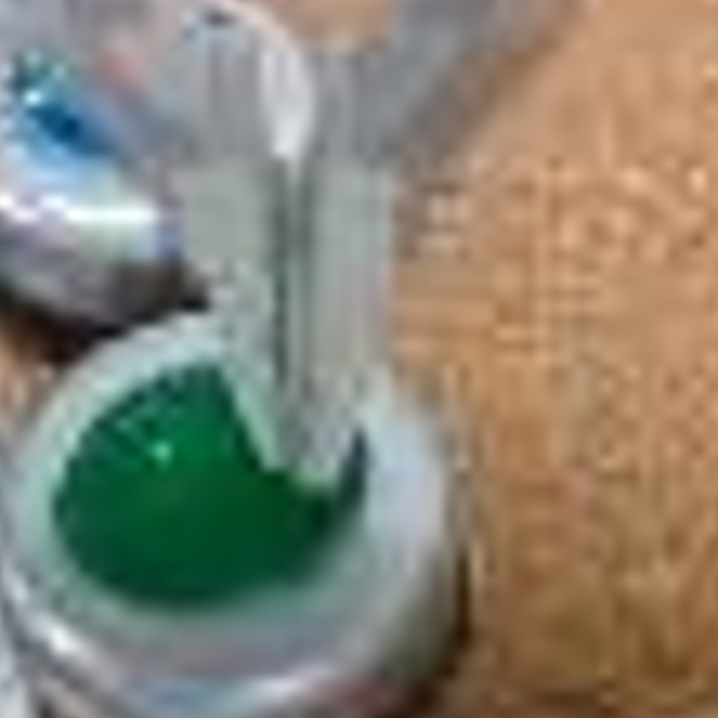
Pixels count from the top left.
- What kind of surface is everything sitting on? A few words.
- Speckled tan, cork-like surface
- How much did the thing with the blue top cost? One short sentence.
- I can't tell its cost from the photo.
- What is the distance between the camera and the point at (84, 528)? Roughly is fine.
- Relative to the camera, the point at (84, 528) sits at a depth of 18 cm.
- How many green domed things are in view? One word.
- One
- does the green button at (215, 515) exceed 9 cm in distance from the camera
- Yes
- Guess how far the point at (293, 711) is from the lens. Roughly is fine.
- The point at (293, 711) sits 18 cm from the camera.
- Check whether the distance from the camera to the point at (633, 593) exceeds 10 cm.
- Yes
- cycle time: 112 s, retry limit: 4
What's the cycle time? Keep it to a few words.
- 112 s
